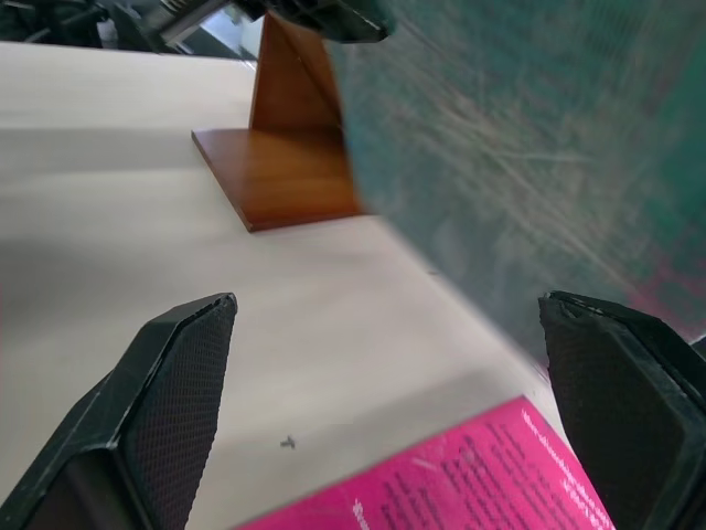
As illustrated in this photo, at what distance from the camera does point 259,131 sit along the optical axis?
19.00 inches

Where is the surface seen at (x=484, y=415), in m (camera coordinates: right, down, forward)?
(0.086, 0.094, 0.270)

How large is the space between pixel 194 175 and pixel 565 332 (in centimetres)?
38.8

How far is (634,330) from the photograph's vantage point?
7.3 cm

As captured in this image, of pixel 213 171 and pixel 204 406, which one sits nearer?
pixel 204 406

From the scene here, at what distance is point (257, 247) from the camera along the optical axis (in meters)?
0.359

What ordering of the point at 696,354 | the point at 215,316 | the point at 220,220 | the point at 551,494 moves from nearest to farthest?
the point at 696,354 → the point at 215,316 → the point at 551,494 → the point at 220,220

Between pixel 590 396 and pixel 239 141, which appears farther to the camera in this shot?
pixel 239 141

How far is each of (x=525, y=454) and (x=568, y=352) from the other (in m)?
0.203

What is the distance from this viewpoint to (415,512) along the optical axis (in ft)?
0.718

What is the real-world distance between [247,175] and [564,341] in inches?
14.66

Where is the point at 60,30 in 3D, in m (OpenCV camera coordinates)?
(-0.604, -0.493, 0.896)

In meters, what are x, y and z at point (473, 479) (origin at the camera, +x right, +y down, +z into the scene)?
(0.070, 0.119, 0.239)

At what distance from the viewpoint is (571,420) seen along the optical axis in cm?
8.6

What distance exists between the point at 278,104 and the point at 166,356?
0.463 metres

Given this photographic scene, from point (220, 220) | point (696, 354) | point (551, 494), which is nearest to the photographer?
point (696, 354)

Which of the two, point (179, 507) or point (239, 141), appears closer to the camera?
point (179, 507)

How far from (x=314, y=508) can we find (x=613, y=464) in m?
0.176

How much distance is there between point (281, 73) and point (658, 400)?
1.555 ft

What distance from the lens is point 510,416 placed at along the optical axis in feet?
0.898

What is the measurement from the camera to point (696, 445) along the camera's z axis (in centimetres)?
5.6

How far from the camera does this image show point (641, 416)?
65 mm

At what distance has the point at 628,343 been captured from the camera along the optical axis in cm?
7.1
